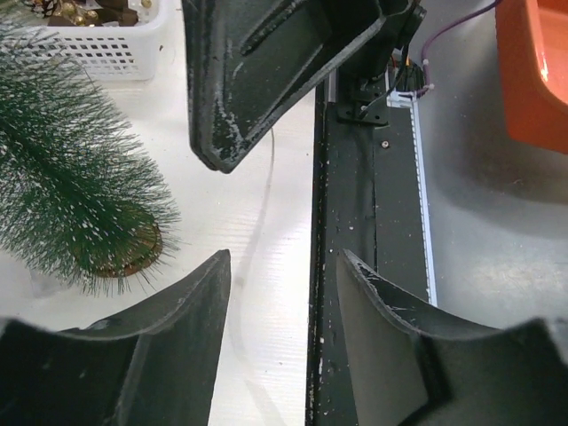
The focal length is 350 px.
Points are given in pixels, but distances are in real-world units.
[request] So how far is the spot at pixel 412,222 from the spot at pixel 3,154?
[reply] 15 in
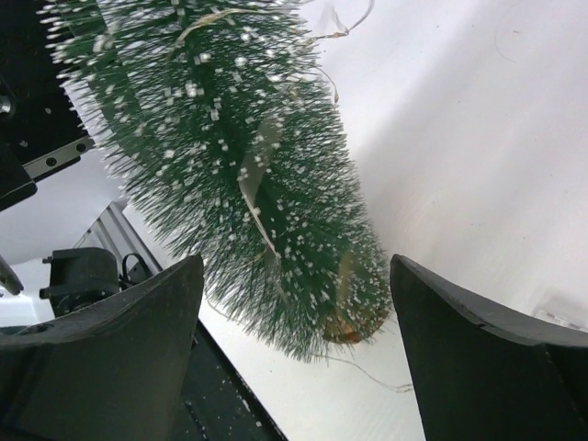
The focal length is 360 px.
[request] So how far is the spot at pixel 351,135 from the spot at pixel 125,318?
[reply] 17 in
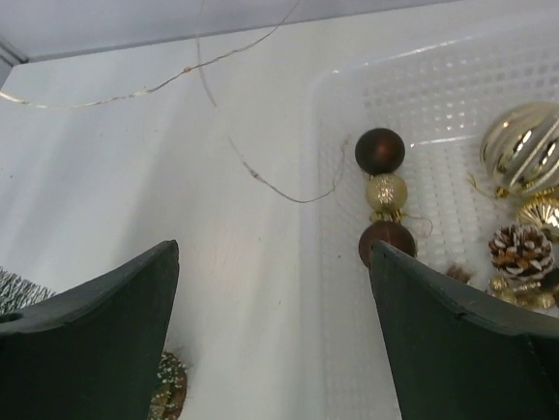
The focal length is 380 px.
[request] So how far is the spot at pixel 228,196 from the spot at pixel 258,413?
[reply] 9 in
